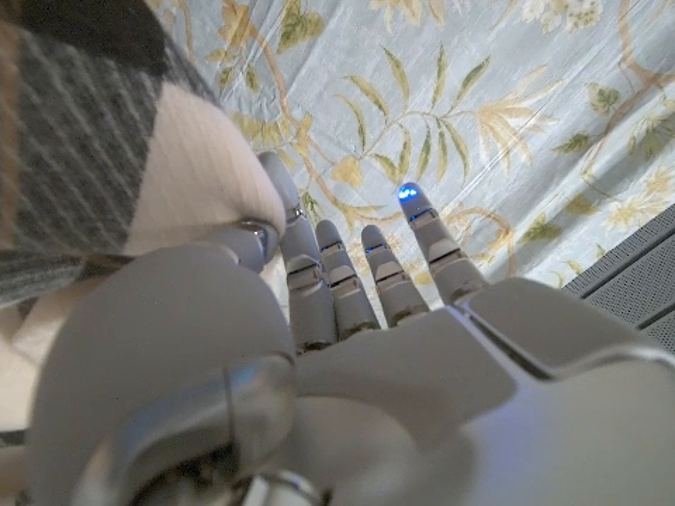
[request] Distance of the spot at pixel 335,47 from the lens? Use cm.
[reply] Approx. 35.6 centimetres
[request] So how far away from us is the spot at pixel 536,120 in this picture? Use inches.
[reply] Approx. 15.4 inches
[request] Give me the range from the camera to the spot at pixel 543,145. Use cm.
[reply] Approx. 40.6 centimetres
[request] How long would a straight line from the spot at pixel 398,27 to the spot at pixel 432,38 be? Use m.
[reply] Approx. 0.039 metres
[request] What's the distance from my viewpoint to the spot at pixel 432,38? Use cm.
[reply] Approx. 35.1 centimetres
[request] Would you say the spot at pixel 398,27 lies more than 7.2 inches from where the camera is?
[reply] Yes
